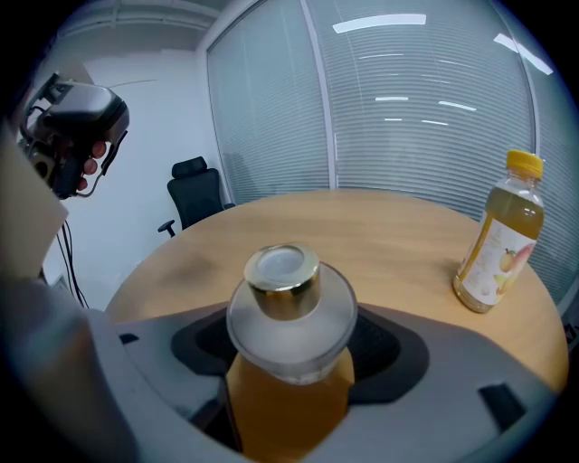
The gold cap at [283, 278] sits 53 millimetres from the camera.
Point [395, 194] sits 501 millimetres from the camera.
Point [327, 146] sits 621 millimetres from the camera.
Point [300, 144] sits 696 millimetres from the camera.
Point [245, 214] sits 457 millimetres from the camera.
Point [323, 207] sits 421 millimetres from the camera.
